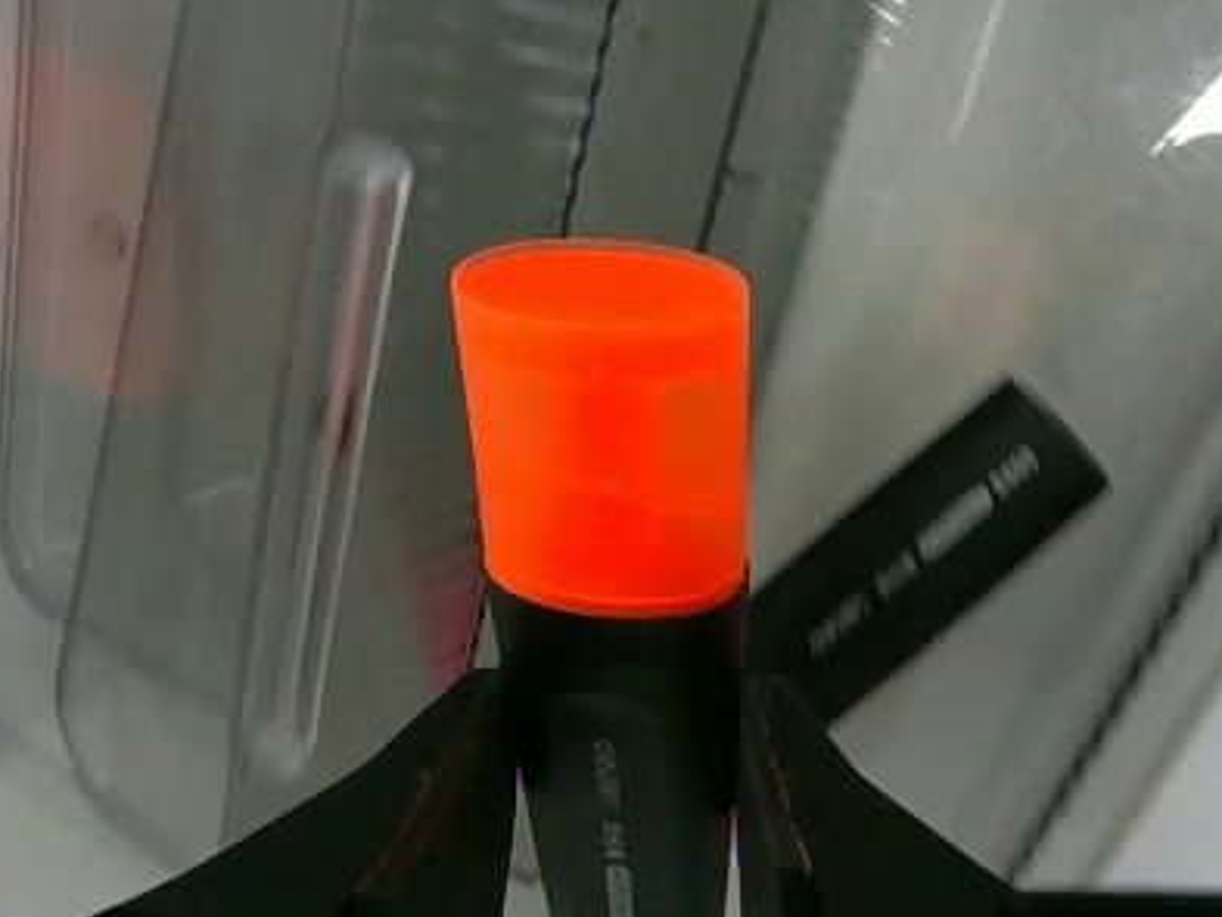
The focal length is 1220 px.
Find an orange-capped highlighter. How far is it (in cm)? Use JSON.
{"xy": [607, 349], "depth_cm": 10.0}
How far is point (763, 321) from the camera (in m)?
0.271
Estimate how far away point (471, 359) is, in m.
0.108
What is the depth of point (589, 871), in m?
0.138
